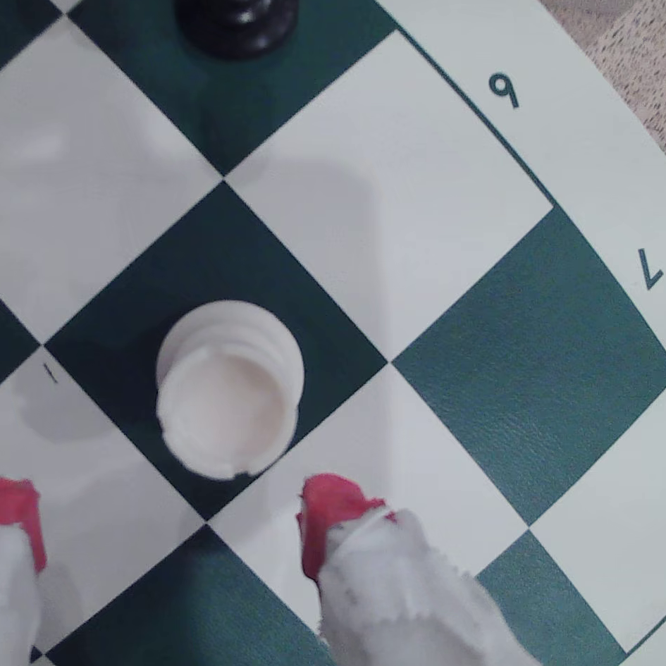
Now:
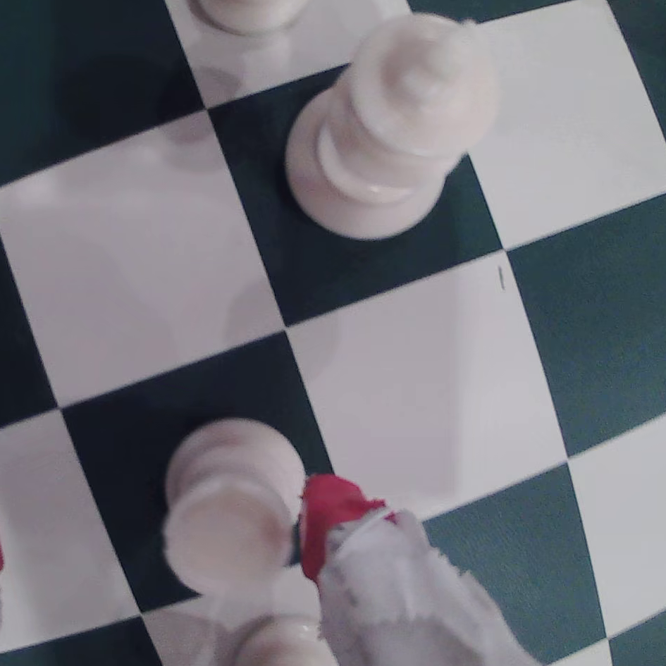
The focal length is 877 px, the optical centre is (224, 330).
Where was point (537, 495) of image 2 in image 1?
[186, 563]
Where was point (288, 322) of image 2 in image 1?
out of view
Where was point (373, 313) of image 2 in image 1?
out of view
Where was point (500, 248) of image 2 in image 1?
[38, 346]
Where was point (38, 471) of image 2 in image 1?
out of view
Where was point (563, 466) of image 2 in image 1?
[201, 527]
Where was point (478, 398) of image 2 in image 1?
[79, 495]
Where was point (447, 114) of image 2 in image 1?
out of view
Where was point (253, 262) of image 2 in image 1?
out of view
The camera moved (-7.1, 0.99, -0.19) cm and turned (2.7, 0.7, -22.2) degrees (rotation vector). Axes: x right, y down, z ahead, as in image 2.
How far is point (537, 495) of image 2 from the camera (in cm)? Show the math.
Same point in image 1: (186, 563)
Lens distortion: too large to triangulate
Depth by eye: about 12.8 cm
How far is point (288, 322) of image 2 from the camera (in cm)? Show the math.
Same point in image 1: out of view, so can't triangulate
Depth by eye: about 12.9 cm
